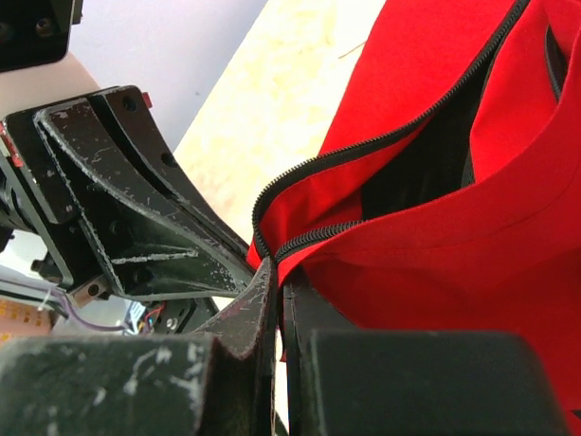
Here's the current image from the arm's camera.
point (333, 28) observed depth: 48 cm
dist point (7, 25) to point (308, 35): 43 cm
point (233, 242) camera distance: 18 cm
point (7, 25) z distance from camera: 15 cm
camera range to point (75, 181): 17 cm
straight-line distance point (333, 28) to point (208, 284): 42 cm
